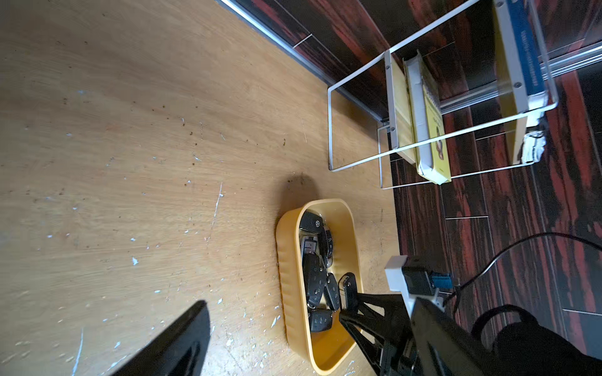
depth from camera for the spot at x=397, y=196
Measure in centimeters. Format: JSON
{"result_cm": 80.0}
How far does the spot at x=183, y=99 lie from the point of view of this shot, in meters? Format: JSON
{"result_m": 0.281}
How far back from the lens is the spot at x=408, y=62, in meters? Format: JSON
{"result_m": 0.497}
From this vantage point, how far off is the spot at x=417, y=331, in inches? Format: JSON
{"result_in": 3.7}
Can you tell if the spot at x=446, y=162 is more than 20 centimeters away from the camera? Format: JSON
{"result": true}
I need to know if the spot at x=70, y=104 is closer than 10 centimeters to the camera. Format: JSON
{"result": false}
